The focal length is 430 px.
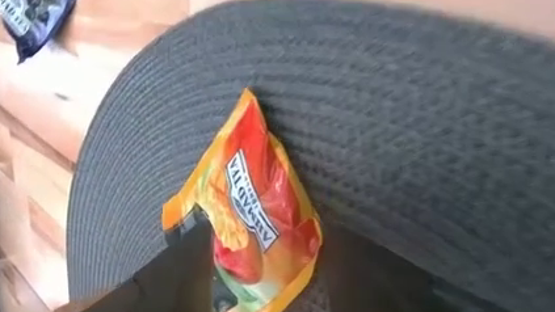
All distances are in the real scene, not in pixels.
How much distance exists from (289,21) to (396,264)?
77 mm

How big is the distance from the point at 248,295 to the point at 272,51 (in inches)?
2.90

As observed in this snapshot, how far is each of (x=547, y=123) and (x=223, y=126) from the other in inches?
3.34

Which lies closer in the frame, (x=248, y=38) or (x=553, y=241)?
(x=553, y=241)

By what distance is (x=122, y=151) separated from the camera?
0.663 ft

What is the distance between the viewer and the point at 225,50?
0.477ft

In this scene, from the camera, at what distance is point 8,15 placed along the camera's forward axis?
23.1cm

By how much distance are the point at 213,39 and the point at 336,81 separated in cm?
5.2

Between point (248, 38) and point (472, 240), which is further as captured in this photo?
point (248, 38)

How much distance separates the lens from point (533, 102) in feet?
0.298

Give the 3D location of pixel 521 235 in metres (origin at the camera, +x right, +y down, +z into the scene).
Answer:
(0.052, 0.017, 0.096)

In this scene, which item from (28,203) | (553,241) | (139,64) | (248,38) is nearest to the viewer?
(553,241)

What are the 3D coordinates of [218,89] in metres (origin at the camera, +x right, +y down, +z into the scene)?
(-0.021, -0.023, 0.151)

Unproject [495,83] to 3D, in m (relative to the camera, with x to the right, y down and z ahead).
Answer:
(0.045, -0.015, 0.095)

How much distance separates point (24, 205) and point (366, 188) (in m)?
0.310

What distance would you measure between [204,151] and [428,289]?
0.105 metres

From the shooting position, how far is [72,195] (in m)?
0.251

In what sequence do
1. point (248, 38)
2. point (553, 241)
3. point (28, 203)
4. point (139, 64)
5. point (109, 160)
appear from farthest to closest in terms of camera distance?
1. point (28, 203)
2. point (109, 160)
3. point (139, 64)
4. point (248, 38)
5. point (553, 241)

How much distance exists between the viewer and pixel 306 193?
0.432 feet

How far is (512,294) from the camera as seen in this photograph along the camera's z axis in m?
0.099

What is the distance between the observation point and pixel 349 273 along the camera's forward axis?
8.9 cm

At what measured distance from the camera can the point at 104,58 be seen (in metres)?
0.204

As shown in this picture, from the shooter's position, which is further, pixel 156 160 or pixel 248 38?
pixel 156 160
